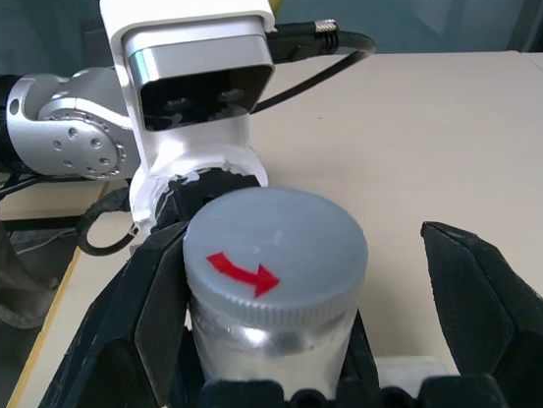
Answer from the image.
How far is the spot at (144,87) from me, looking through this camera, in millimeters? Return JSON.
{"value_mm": 128}
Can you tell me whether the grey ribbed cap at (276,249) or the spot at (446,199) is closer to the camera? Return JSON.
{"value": "grey ribbed cap at (276,249)"}
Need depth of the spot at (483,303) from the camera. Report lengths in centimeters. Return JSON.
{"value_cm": 8.5}
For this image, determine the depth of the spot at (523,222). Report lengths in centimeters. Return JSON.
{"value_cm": 30.5}
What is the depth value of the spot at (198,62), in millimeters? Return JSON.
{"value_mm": 128}
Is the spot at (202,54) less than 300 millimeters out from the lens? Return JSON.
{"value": true}
